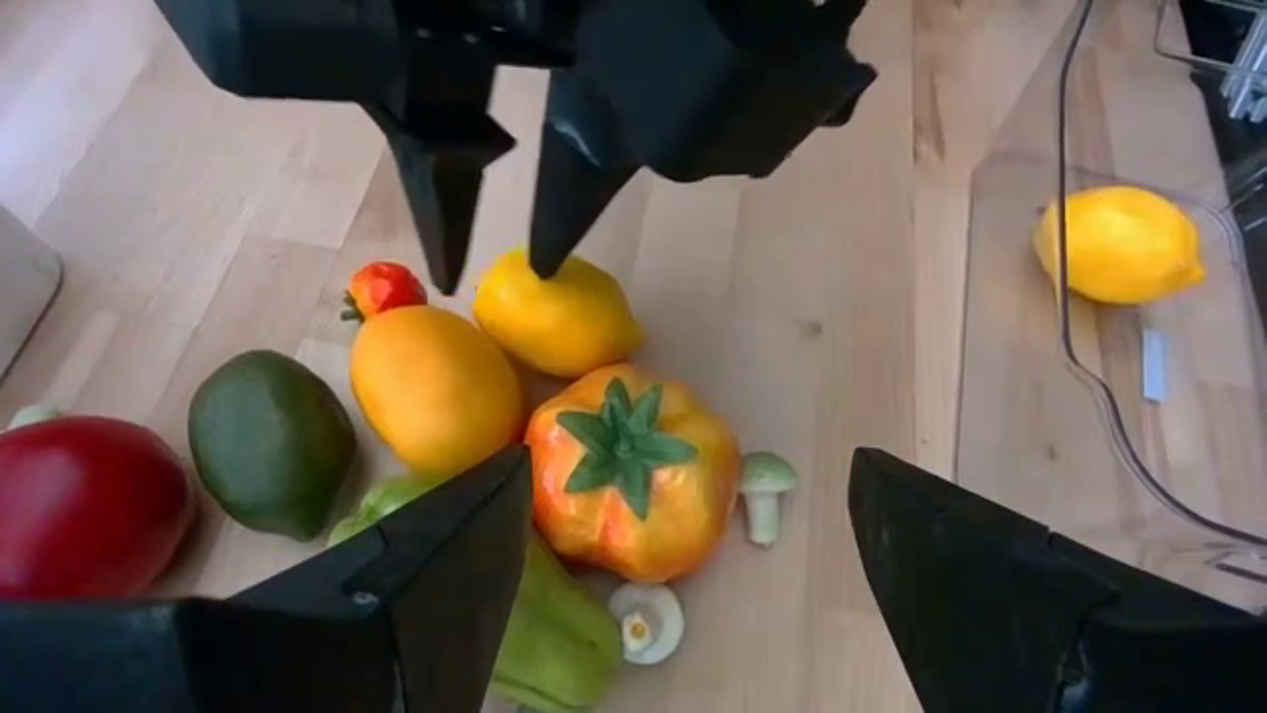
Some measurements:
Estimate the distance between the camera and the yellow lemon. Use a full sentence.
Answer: Looking through the camera, the yellow lemon is about 25.7 centimeters away.
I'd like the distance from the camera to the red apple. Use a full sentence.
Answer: The depth of the red apple is 20.7 centimeters.
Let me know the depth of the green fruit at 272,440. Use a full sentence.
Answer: The green fruit at 272,440 has a depth from the camera of 22.7 centimeters.
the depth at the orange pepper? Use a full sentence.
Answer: The distance from the camera to the orange pepper is 21.3 centimeters.
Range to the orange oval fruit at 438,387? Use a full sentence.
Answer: In this image, the depth of the orange oval fruit at 438,387 is roughly 23.0 centimeters.
